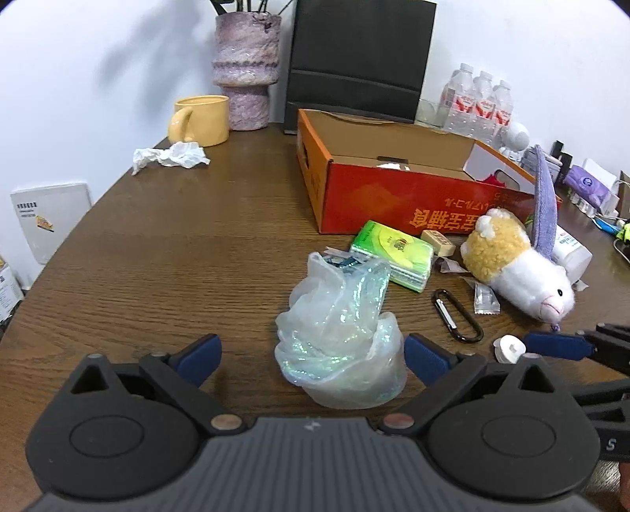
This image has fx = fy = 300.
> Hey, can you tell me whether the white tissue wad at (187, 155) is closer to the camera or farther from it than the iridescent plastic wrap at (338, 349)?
farther
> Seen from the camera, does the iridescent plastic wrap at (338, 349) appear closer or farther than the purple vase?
closer
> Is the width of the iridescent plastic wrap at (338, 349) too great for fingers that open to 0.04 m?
yes
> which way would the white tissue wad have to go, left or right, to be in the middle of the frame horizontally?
right
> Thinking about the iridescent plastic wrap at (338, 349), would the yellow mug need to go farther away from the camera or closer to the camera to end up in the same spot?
closer
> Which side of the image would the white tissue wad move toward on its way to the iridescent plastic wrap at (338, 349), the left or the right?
right
